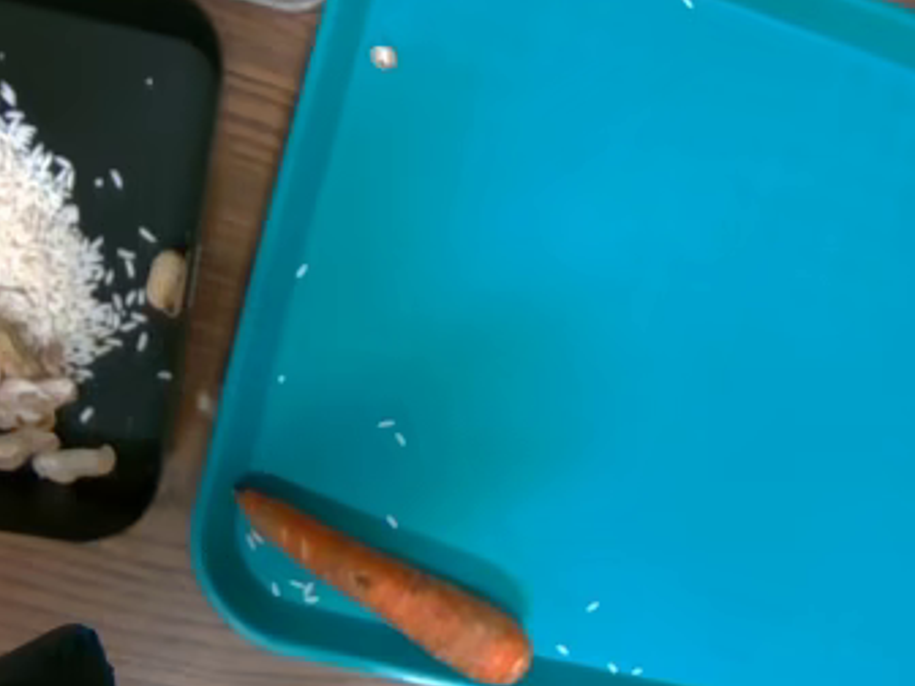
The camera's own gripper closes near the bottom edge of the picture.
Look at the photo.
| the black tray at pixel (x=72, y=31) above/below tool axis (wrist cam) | 4 cm up. |
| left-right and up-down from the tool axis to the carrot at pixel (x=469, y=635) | 2 cm left, 16 cm down. |
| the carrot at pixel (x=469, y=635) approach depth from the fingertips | 18 cm. |
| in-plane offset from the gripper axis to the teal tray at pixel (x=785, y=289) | 10 cm right, 6 cm down. |
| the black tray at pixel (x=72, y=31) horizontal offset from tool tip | 16 cm left. |
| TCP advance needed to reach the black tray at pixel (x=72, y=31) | 26 cm. |
